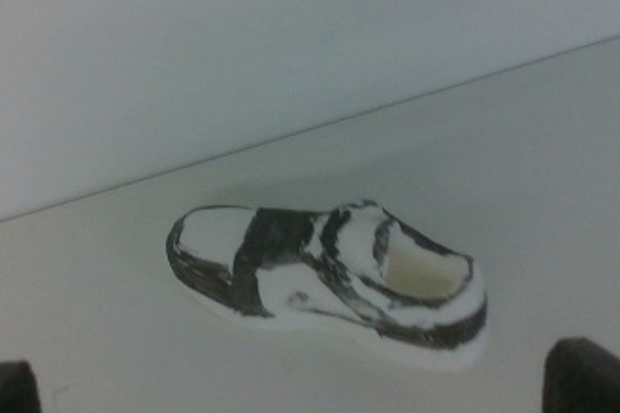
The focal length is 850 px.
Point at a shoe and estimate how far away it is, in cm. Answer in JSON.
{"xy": [332, 281], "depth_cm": 39.9}
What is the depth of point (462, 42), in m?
0.52
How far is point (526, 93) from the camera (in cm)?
53.9
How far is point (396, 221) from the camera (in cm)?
40.5
